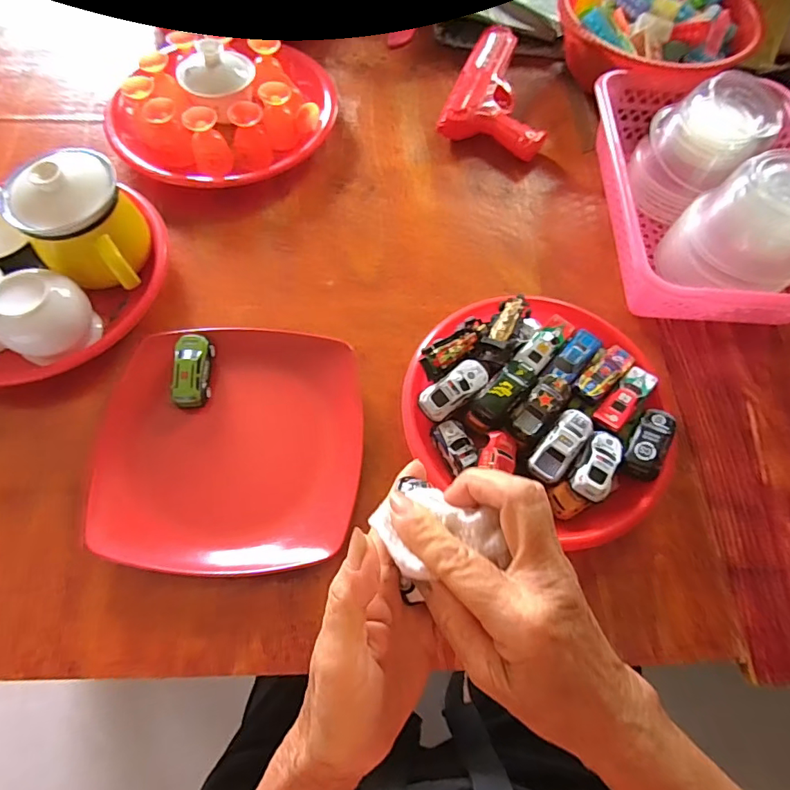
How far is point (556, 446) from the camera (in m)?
0.384
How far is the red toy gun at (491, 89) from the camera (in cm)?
60.6
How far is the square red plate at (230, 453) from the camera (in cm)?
40.5
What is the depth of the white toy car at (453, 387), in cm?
41.1
